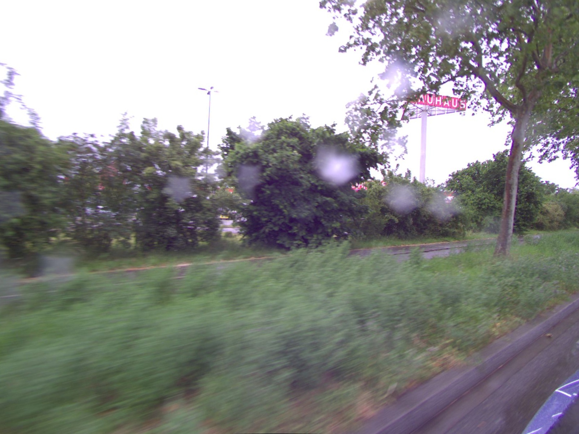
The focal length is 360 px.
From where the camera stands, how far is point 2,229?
257 inches

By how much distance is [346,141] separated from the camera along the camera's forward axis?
46.1 ft

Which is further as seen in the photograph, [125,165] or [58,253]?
[125,165]

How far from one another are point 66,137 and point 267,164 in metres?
5.93

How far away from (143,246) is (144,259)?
117 cm

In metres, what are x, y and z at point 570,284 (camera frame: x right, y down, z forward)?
(5.21, 1.21, 6.83)

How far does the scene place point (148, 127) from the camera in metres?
10.3

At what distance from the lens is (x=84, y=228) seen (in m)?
10.0

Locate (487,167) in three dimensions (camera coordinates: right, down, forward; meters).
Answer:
(16.66, -4.04, 30.73)

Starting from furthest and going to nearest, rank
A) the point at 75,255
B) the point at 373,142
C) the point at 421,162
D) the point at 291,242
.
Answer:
the point at 421,162 > the point at 373,142 > the point at 291,242 > the point at 75,255

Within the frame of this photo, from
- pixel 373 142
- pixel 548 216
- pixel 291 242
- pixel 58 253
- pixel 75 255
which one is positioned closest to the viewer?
pixel 58 253

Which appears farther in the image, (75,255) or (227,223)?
(227,223)

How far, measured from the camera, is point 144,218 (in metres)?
11.0

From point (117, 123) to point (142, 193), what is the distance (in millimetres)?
2000

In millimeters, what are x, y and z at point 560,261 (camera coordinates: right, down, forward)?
(5336, 842, 7261)

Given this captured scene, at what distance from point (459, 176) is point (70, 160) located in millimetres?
30741

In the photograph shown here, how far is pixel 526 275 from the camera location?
18.6 ft

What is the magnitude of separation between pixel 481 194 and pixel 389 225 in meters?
12.5

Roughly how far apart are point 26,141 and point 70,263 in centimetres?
280

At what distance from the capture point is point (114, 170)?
32.5 ft

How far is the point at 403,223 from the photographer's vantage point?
780 inches

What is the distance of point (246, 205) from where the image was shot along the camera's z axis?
12.6m
